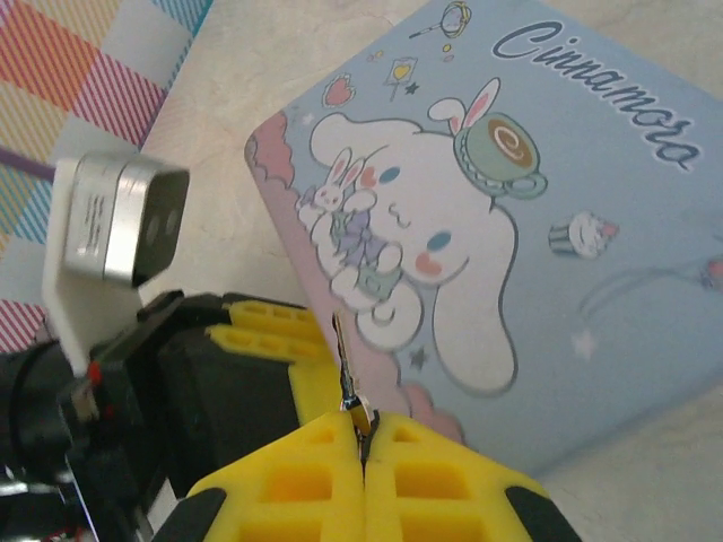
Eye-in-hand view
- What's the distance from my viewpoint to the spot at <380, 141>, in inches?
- Close to 6.8in.
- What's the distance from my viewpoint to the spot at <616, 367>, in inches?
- Close to 4.3in.
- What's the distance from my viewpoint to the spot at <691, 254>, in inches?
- Close to 4.2in.
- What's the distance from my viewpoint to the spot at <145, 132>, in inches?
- Close to 24.5in.
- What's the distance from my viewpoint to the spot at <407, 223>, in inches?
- Close to 6.0in.
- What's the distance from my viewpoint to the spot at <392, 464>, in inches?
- Close to 2.8in.
